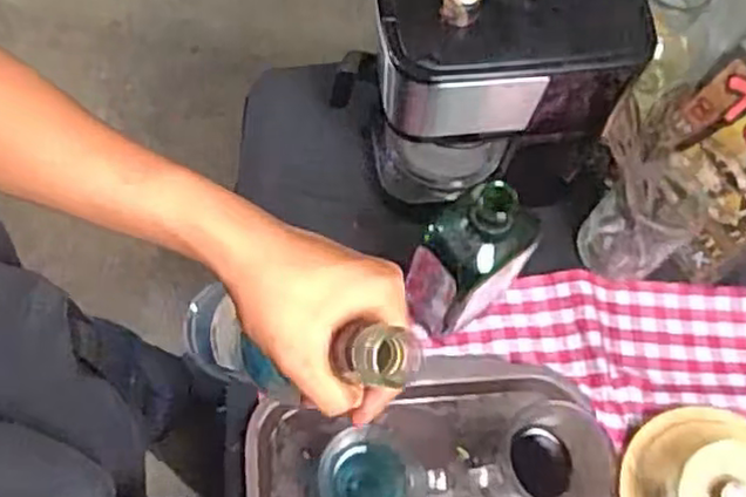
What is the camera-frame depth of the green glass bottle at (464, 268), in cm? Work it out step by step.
Edges: (410, 313), (520, 203)
True size across the view ≈ 12.9 cm
Apparent size = √((520 − 410)² + (313 − 203)²) = 156 px
Focal length ≈ 770 px
Depth = focal length × true size / apparent size = 770 × 12.9 / 156 = 63.7 cm
